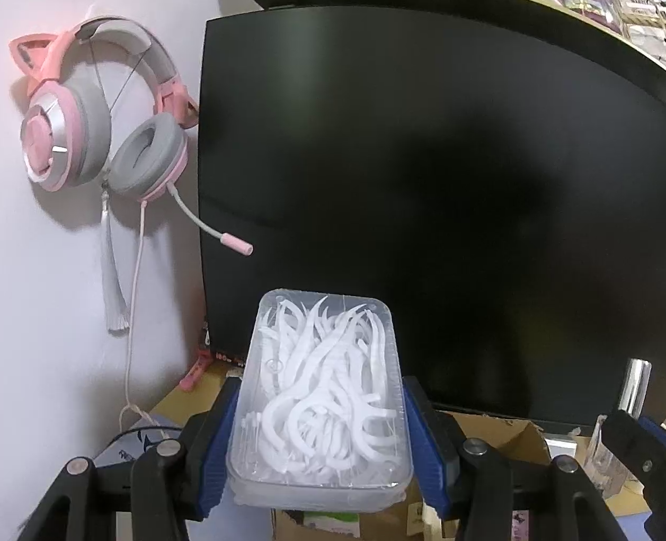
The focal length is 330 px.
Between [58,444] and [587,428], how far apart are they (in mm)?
606

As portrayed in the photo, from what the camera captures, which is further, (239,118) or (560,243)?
(239,118)

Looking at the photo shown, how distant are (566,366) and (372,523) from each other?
0.795 feet

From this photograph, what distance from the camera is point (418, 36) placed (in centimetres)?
18.7

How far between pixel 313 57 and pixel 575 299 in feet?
0.943

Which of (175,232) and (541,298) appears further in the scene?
(175,232)

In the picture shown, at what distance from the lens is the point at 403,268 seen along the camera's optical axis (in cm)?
25.8

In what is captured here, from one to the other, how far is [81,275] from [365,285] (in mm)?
295

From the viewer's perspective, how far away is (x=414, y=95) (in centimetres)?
20.6

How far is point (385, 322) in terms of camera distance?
0.431 feet

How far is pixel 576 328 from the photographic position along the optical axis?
23.1 centimetres

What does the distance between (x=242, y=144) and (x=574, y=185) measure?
267mm

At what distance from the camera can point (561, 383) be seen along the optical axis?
0.252 m

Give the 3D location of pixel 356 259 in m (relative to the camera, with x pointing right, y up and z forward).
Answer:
(0.019, 0.009, 0.265)

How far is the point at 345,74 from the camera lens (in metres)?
0.212

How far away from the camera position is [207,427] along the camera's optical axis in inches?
3.10

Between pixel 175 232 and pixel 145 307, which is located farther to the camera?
pixel 175 232

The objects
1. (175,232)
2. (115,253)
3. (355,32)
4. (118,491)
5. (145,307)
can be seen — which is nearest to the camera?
(118,491)

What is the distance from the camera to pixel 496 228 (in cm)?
22.5

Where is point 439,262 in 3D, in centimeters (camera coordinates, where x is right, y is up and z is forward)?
(8.3, 0.7, 24.8)

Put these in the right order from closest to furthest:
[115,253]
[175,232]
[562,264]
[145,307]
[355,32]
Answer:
1. [355,32]
2. [562,264]
3. [115,253]
4. [145,307]
5. [175,232]

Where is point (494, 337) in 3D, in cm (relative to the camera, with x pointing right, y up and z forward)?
(14.1, -5.5, 25.7)
